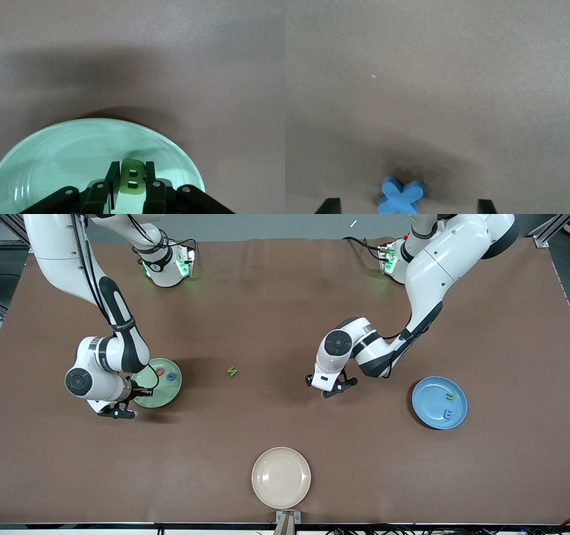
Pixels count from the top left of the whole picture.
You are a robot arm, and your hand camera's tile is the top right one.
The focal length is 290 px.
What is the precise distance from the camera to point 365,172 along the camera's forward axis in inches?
6.79

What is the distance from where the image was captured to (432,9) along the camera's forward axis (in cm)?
15.3

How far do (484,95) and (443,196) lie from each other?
6.6 centimetres

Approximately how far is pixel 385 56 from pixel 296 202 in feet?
0.347

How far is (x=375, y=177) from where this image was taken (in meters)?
0.173

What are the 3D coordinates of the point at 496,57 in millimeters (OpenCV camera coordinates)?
(37, -27, 157)

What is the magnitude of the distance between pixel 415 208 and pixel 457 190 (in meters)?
0.027

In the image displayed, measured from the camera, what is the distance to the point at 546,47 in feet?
0.509

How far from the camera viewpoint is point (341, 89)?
0.533 feet

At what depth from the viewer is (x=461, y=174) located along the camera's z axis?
172mm

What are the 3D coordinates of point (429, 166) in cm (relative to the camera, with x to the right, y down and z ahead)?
(0.1, 3.5, 17.1)

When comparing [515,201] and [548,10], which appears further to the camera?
[515,201]

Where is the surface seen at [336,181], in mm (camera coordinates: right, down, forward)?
(-55, 45, 174)

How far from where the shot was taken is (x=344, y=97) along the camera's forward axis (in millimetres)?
163

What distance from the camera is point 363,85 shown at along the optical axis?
0.530 ft

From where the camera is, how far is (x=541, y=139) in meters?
0.166

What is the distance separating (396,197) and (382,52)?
0.270 ft

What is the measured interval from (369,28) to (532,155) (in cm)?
11.6

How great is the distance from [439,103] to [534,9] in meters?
0.070
